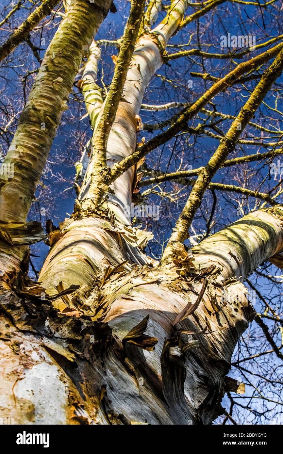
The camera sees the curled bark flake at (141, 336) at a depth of 78.6 centimetres.
